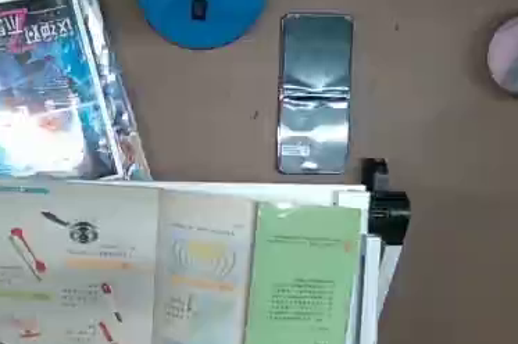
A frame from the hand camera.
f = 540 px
### the black phone, width
(a) 2.9 in
(b) 1.5 in
(c) 5.6 in
a

### How far apart, point to point, are the black phone near <317, 40> and the book near <156, 305>?
(a) 12.6 in
(b) 23.2 in
(c) 3.7 in
(d) 6.9 in
a

### ok so the book near <156, 305> and the black phone, which one is further away from the camera in this shot
(a) the black phone
(b) the book
a

